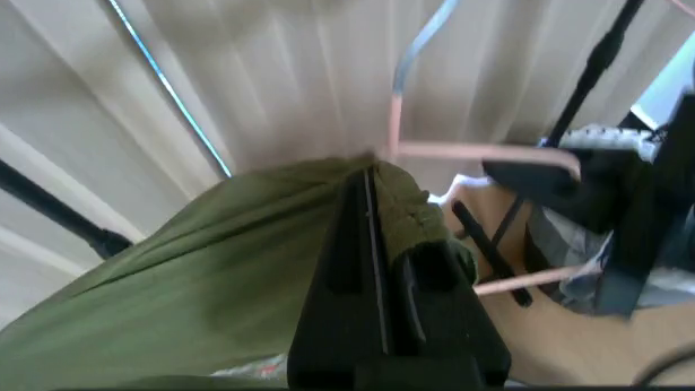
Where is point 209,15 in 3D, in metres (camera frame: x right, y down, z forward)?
(-0.199, -0.259, 0.527)

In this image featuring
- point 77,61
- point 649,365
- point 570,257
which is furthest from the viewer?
point 649,365

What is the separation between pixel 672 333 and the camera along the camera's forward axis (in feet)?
3.328

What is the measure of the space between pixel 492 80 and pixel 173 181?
30.56 inches

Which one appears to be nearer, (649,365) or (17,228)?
(17,228)

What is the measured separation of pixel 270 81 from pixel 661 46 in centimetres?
120.2

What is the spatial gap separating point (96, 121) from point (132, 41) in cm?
19.2

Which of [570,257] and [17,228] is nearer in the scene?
[17,228]

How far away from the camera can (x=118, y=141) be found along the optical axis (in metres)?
0.654

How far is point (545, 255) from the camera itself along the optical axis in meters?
0.991

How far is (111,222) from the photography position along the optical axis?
0.746 metres

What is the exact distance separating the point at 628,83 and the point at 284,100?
117.8cm

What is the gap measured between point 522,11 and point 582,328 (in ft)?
2.897

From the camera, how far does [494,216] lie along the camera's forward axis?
1.259 meters

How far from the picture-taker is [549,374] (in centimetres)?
100.3

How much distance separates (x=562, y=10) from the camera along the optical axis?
0.794 meters

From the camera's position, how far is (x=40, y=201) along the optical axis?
1.117ft

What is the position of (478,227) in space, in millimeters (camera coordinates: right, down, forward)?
(436, 108, 1225)

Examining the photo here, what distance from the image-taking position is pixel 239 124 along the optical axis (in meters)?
0.701

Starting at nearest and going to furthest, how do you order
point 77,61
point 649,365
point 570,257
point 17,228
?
point 77,61 < point 17,228 < point 570,257 < point 649,365

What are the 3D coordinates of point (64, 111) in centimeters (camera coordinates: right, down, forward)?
(-43.3, -12.9, 55.8)

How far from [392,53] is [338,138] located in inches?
9.29

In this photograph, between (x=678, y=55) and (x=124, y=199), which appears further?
(x=678, y=55)
